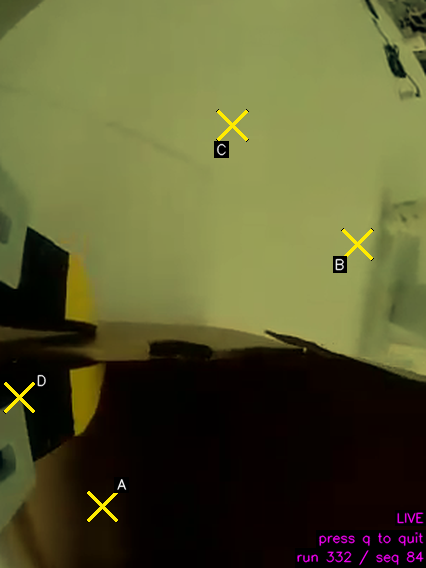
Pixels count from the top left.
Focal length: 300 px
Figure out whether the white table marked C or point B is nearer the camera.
the white table marked C
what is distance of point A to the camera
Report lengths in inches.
about 6.5 inches
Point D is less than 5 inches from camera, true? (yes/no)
yes
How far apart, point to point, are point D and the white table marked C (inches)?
about 9.9 inches
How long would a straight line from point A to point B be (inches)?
about 15.7 inches
